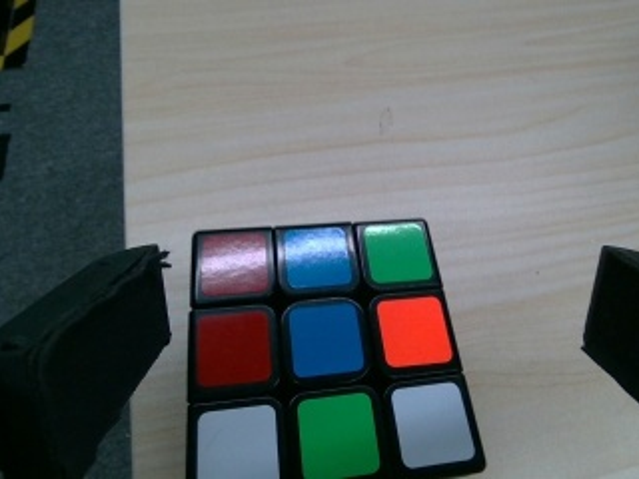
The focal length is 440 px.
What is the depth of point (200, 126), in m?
0.186
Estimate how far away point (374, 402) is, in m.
0.087
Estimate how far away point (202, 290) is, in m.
0.093
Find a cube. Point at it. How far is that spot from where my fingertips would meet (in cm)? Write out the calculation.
Where the fingertips would meet: pixel (376, 268), depth ≈ 11.4 cm
Cube: pixel (332, 350), depth ≈ 9.1 cm
Forward = object depth − fingertip depth = 9.1 − 11.4 = -2.3 cm
Right of the fingertips ≈ -1.1 cm
Down from the fingertips ≈ 1.6 cm
Distance = √(forward² + right² + down²) = √((-2.3)² + (-1.1)² + 1.6²) = 3.0 cm
